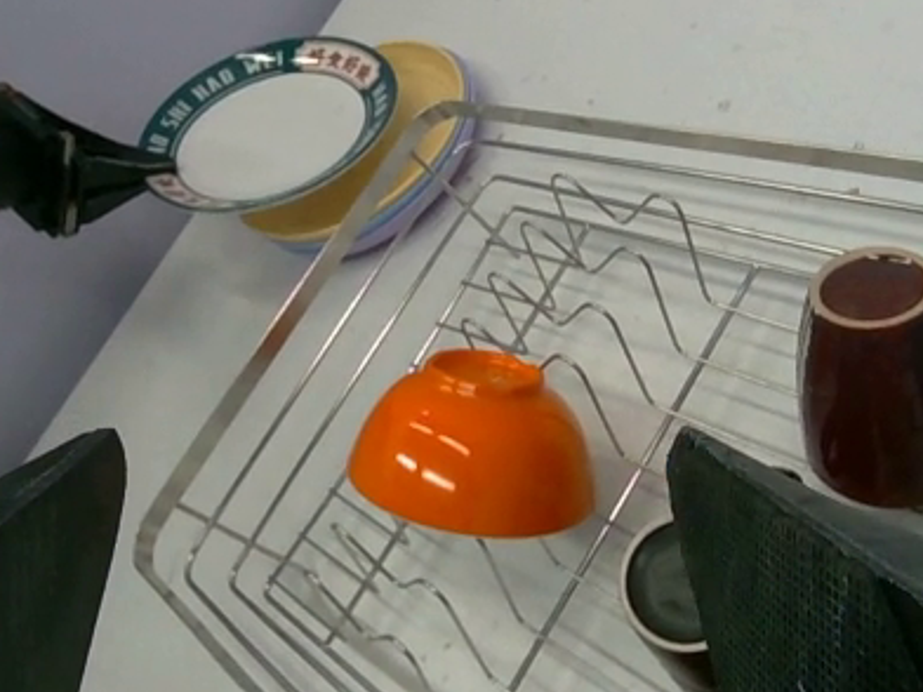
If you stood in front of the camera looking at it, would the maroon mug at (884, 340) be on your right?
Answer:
no
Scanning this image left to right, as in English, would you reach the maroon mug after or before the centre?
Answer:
after
